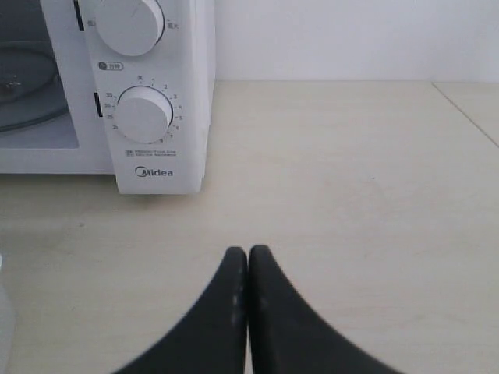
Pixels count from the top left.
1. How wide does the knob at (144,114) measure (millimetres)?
44 mm
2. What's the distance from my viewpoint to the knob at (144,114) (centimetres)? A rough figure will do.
32 cm
